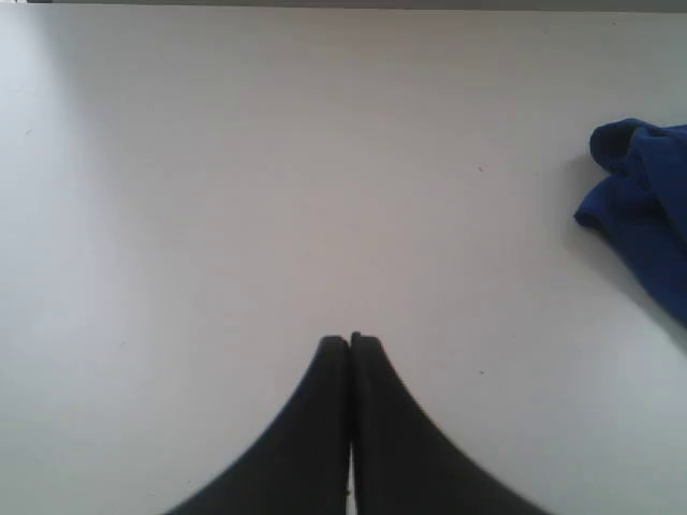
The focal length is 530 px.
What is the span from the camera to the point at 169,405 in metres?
0.265

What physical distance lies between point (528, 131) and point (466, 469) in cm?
45.0

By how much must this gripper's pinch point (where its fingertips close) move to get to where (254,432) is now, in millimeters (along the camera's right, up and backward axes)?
(-43, -63, -134)

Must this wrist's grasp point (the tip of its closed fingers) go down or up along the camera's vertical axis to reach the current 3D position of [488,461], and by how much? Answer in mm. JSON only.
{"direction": "down", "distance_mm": 73}

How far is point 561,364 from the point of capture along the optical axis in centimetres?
28.8

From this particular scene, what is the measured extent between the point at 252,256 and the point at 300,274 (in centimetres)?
3.5

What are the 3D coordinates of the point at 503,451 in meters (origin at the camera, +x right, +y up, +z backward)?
(0.076, -0.102, -0.250)

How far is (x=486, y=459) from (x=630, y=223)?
0.196 m

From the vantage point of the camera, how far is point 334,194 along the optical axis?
1.315 ft

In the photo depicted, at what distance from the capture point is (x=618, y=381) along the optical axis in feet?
0.917

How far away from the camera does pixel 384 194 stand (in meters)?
0.402

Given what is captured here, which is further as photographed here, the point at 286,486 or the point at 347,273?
the point at 347,273

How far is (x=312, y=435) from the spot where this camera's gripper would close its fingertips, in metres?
0.043

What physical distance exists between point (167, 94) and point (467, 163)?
0.973ft

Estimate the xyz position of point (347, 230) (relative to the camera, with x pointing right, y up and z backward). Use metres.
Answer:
(0.004, 0.002, -0.368)

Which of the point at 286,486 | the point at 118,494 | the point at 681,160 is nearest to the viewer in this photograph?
the point at 286,486

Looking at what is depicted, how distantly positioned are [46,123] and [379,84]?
1.028ft

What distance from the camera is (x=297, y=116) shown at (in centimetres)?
49.1

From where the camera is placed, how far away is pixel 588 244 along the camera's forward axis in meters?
0.362

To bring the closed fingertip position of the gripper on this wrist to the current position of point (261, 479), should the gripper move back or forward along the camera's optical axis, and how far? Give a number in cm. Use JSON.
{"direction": "back", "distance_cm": 5.3}

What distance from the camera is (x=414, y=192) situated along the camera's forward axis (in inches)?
15.88

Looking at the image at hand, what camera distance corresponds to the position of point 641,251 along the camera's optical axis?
33.8cm

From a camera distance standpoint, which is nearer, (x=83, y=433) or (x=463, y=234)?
(x=83, y=433)

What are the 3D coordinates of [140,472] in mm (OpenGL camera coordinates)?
(-90, -107, -238)

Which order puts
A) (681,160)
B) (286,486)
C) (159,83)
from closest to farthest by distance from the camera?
(286,486), (681,160), (159,83)

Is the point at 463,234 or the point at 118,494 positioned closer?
the point at 118,494

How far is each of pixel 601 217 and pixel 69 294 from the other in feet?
1.122
